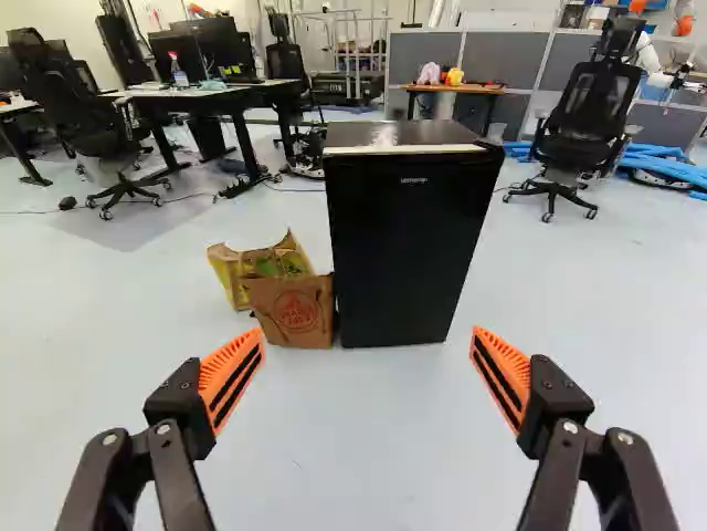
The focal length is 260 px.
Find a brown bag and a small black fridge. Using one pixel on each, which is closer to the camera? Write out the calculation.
Brown bag: at (293, 309), depth ≈ 105.0 cm
Small black fridge: at (411, 185), depth ≈ 67.3 cm
Compare the depths: 67.3 < 105.0
Closer to the camera: small black fridge
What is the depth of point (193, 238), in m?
1.77
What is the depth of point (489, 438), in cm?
83.6
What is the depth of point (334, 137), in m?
0.74
